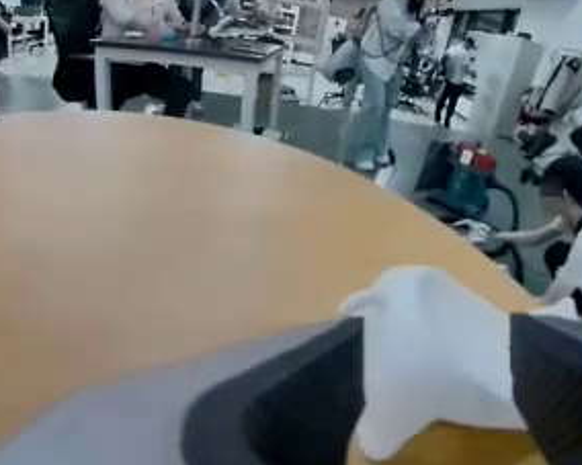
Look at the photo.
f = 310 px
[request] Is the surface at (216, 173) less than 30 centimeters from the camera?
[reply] No.
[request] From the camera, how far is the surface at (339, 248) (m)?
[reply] 0.297 meters.
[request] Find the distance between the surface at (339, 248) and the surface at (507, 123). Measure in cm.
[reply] 465.2 centimeters.
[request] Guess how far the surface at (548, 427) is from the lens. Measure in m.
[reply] 0.058 meters.
